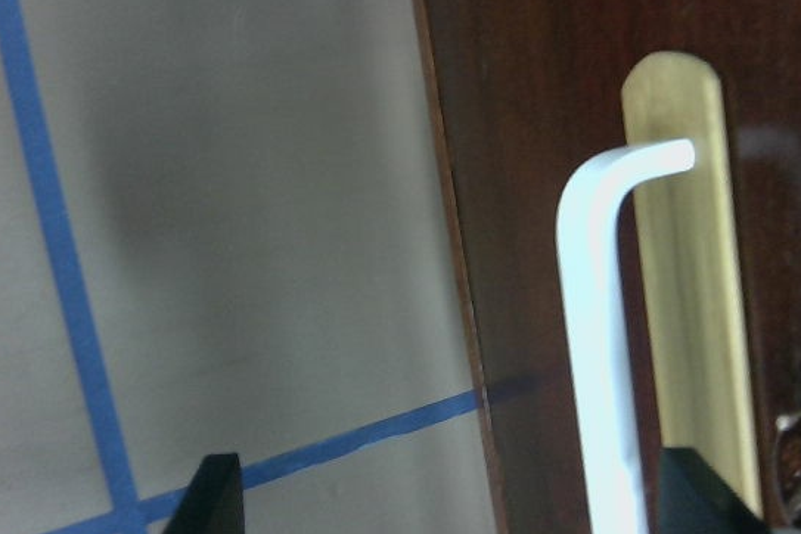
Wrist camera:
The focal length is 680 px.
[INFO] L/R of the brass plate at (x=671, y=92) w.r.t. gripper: right
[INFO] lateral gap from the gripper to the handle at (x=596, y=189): 0.03 meters right
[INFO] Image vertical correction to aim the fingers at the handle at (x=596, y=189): up
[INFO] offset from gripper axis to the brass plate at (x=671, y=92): 0.06 meters right; 0.09 meters up
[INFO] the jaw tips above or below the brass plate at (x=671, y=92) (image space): below
